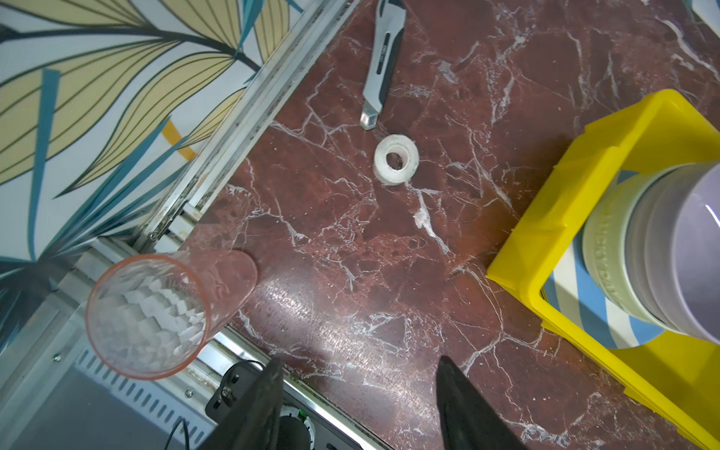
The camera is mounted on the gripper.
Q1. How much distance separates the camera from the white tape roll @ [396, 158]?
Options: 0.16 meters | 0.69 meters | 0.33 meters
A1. 0.33 meters

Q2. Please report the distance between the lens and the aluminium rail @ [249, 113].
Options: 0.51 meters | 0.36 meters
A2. 0.36 meters

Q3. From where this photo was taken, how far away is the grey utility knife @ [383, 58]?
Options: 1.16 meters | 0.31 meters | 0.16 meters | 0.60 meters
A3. 0.31 meters

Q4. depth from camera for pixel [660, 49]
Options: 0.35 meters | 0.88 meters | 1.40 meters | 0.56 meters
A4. 0.35 meters

